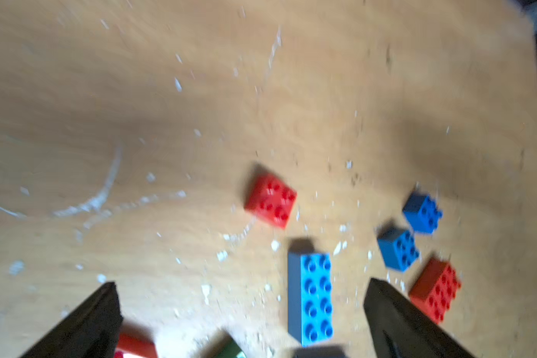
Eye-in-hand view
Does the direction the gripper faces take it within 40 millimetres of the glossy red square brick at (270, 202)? No.
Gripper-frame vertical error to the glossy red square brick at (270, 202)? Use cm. Down 4.4 centimetres.
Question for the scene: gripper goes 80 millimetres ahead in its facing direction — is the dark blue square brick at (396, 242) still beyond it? Yes.
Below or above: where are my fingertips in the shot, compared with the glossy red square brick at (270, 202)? Below.
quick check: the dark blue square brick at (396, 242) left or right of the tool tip Right.
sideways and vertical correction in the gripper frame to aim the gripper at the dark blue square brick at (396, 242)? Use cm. Right 16.6 centimetres; down 11.9 centimetres.
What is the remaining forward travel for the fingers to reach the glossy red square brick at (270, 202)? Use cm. 10.5 centimetres.
